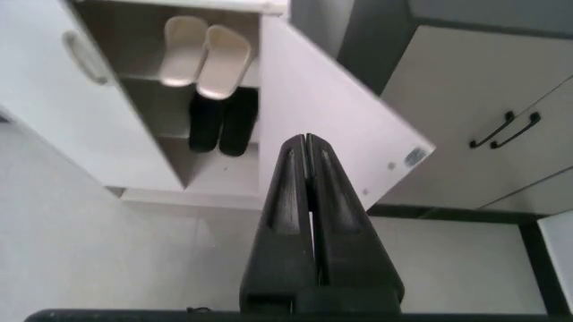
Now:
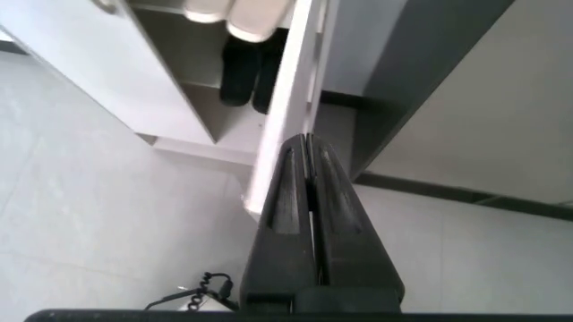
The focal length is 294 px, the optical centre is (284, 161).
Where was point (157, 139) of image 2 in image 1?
[125, 191]
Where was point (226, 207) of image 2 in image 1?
[198, 250]
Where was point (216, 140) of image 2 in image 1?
[185, 186]
